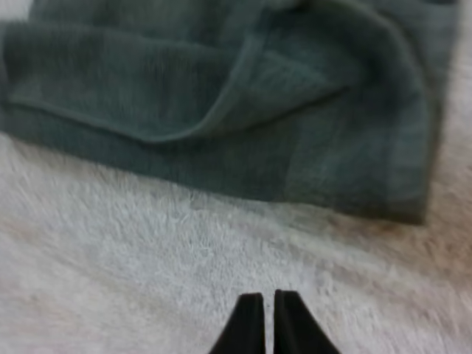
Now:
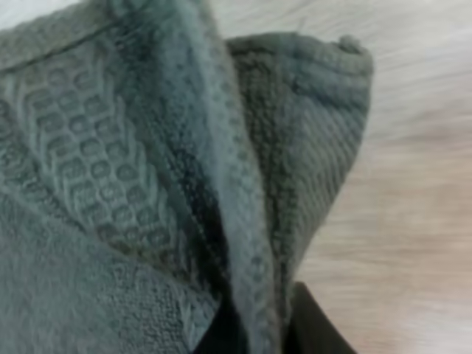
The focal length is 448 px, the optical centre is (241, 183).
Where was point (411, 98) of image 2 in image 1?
out of view
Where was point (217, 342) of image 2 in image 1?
on the gripper
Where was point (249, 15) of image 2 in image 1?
out of view
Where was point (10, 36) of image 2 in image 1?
out of view
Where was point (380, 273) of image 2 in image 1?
out of view
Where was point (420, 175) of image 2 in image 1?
out of view
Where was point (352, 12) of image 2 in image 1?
out of view
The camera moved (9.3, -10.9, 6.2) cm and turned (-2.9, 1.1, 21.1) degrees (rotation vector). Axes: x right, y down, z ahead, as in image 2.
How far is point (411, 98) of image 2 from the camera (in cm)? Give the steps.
Same point in image 1: out of view, so can't triangulate
Estimated depth ≈ 13.1 cm
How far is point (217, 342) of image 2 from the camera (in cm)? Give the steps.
Same point in image 1: it moves with the camera, so can't triangulate
Estimated depth ≈ 6.9 cm
